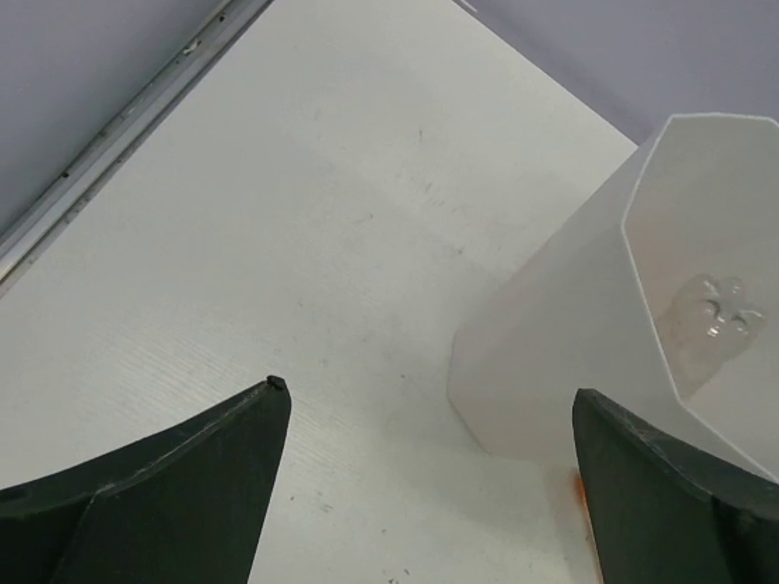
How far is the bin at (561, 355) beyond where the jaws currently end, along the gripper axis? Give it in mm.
Approx. 110 mm.
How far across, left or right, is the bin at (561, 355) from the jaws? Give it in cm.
Right 6.9 cm.
